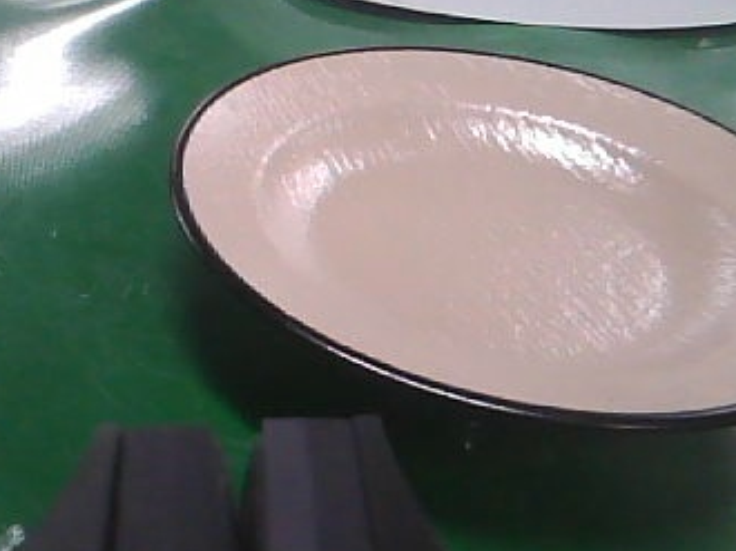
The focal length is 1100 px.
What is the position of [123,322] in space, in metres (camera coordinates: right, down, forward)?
(-0.079, 0.015, 0.352)

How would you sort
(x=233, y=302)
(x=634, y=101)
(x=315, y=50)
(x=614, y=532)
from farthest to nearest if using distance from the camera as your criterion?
(x=315, y=50)
(x=634, y=101)
(x=233, y=302)
(x=614, y=532)

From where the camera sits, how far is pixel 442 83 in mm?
440

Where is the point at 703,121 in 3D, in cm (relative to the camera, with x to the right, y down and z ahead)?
(12.3, -5.8, 42.9)

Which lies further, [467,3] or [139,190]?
[467,3]

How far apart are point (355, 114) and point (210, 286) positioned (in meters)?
0.092

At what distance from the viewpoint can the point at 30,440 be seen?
304 mm

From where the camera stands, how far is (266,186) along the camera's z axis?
36.9cm

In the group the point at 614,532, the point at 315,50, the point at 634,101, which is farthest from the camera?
the point at 315,50

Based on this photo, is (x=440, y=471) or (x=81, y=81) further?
(x=81, y=81)

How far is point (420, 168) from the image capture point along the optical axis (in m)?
0.413

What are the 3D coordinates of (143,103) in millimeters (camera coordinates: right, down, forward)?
(-98, -75, 473)

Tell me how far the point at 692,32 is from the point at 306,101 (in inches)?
12.42

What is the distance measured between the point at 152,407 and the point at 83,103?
0.629 ft

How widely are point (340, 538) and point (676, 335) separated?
27.2 cm

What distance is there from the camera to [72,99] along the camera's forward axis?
0.468 m

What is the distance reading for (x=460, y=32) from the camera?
1.935 ft

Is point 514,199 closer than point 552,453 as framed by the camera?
No

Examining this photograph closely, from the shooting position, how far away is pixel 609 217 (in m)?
0.407

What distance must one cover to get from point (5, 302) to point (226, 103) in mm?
104

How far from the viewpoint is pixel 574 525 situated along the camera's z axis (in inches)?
12.59

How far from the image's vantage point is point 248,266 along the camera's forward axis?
0.310 meters

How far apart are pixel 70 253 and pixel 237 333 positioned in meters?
0.070
